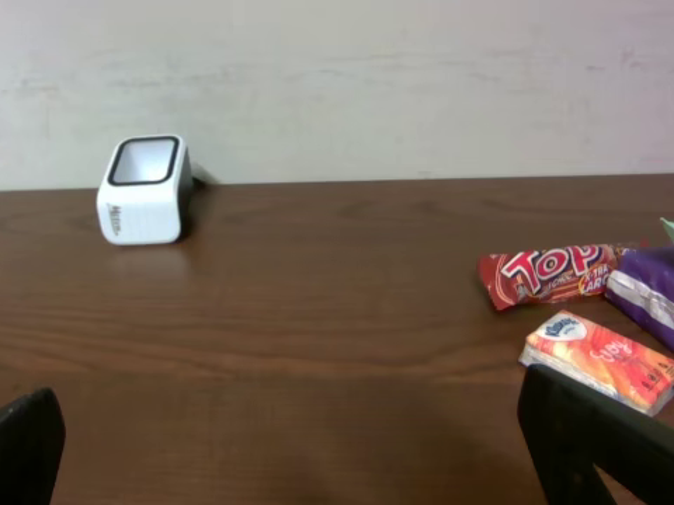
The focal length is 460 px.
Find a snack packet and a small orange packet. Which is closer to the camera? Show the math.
Snack packet: pixel (551, 275), depth ≈ 35.0 cm
Small orange packet: pixel (576, 345), depth ≈ 28.5 cm
Comparison: 28.5 < 35.0
Closer to the camera: small orange packet
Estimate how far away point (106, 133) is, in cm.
59.1
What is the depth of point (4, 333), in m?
0.384
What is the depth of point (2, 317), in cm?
40.4
